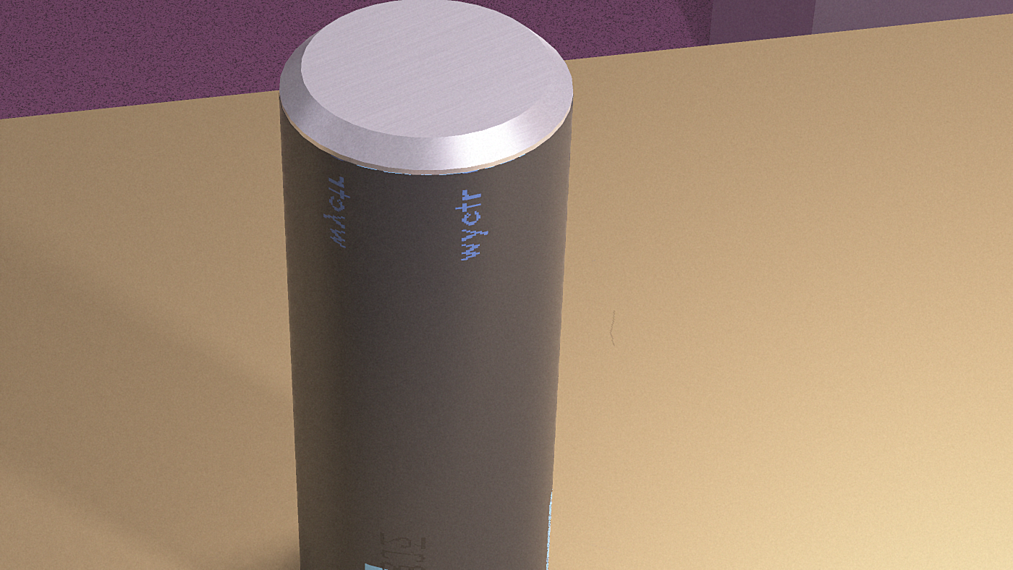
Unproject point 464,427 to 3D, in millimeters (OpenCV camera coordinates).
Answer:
(-8, 27, 426)

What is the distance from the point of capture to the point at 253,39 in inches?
87.90

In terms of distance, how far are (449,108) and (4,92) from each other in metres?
1.823

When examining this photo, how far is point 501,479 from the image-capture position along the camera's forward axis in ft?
1.443

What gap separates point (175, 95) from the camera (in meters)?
2.154

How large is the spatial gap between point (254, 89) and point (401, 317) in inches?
70.13

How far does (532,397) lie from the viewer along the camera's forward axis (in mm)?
434

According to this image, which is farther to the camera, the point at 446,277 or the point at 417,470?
the point at 417,470

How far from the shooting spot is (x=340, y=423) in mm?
431

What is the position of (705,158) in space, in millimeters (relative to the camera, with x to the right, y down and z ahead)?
(54, -34, 615)

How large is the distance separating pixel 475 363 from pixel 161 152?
218 mm

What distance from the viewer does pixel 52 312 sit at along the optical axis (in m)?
0.557

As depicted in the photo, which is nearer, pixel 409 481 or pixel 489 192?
pixel 489 192

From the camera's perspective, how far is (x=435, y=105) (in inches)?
15.56

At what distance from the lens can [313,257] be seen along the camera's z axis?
1.347 ft

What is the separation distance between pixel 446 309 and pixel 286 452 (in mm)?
125

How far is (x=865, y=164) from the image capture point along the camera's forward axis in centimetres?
61.5

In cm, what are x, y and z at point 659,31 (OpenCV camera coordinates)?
(15.3, -25.4, 226.3)

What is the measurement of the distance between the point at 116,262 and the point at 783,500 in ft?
0.595

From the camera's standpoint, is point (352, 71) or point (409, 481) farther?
point (409, 481)
